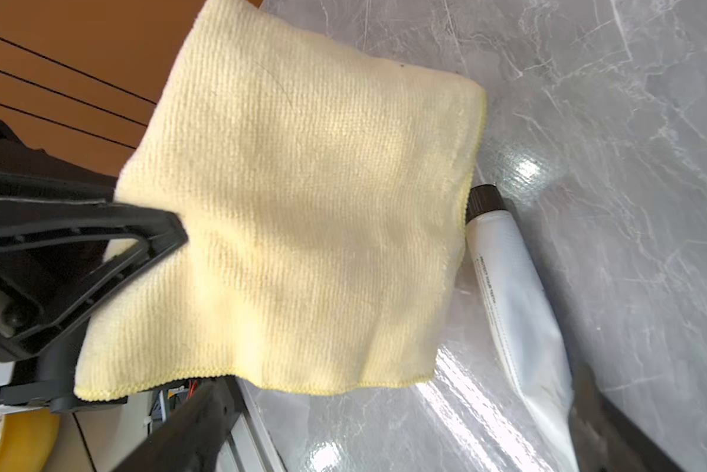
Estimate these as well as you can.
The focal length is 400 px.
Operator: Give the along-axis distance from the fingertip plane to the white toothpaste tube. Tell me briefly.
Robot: Looks like 12.4 centimeters.
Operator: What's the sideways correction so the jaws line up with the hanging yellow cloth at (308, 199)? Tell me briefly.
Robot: 4.0 centimeters left or so.
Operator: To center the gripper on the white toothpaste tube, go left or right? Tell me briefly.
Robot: Right!
